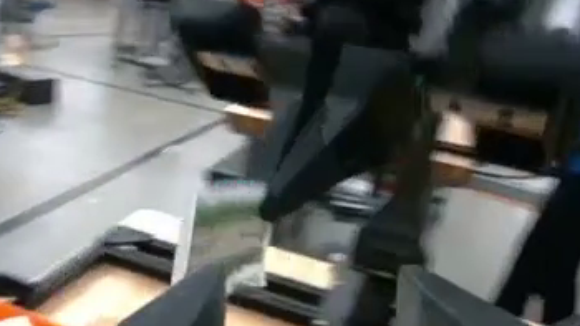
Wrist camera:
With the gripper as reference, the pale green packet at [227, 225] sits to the left.
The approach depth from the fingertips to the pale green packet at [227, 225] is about 9 cm.
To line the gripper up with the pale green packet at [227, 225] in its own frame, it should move 2 cm to the left and 2 cm down.
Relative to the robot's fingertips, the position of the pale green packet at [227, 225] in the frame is higher.
